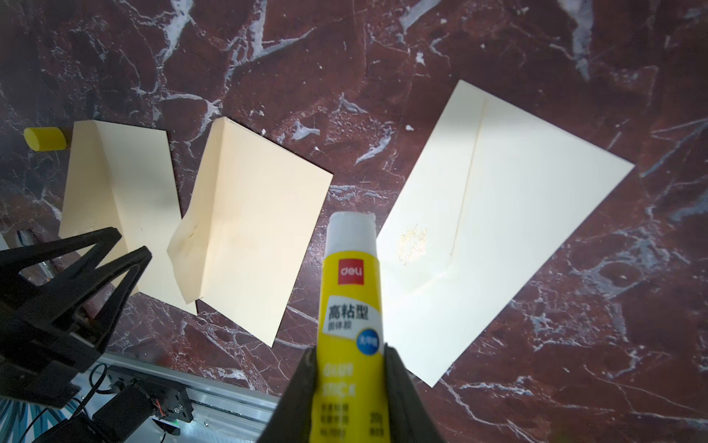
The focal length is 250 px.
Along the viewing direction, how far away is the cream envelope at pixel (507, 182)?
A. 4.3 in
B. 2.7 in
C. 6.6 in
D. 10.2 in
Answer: C
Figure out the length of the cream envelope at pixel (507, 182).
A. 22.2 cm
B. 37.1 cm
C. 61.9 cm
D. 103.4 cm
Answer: A
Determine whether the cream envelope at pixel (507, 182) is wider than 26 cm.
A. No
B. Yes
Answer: A
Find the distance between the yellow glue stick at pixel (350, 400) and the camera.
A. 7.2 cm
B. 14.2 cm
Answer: A
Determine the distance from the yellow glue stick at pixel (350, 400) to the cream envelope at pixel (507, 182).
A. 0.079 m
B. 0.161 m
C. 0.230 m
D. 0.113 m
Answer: B
